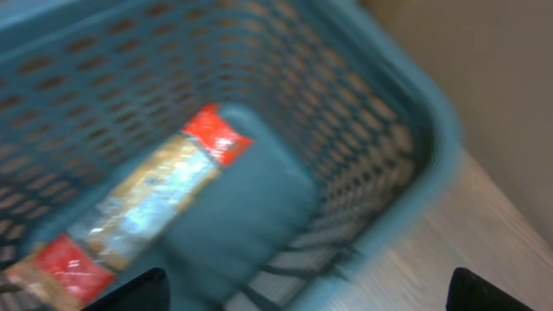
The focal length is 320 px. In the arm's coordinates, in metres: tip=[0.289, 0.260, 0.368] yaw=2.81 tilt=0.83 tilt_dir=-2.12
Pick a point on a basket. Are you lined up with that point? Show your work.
Basket: at (112, 67)
Going straight down, the gripper lands at: (241, 288)
Error right in the image ≈ -0.142 m
Error up in the image ≈ 0.192 m
Image right, in the arm's axes = (cos(yaw), sin(yaw)) = (cos(2.81), sin(2.81)) = (-0.946, 0.326)
Image up, in the arm's axes = (-sin(yaw), cos(yaw)) = (-0.326, -0.946)
Move = error right × image right + error up × image up = -0.142 × (-0.946, 0.326) + 0.192 × (-0.326, -0.946) = (0.072, -0.228) m
Goal = tip + move = (0.289, 0.260) + (0.072, -0.228) = (0.361, 0.032) m
Length of the move = √(0.072² + (-0.228)²) = 0.239 m
Lined up (within 0.02 m)? 0.239 ≥ 0.02, so no
